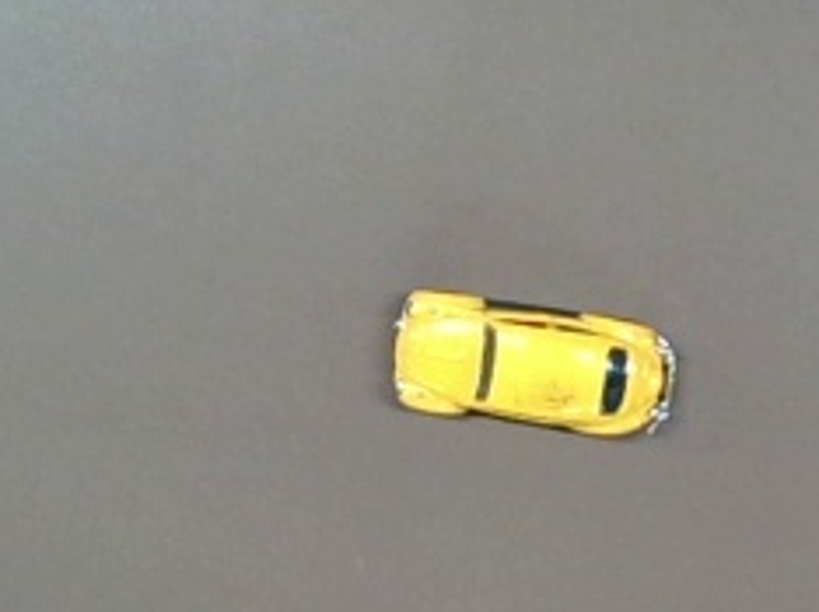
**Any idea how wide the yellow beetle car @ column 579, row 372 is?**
45 mm

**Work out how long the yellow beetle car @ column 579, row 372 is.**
110 mm

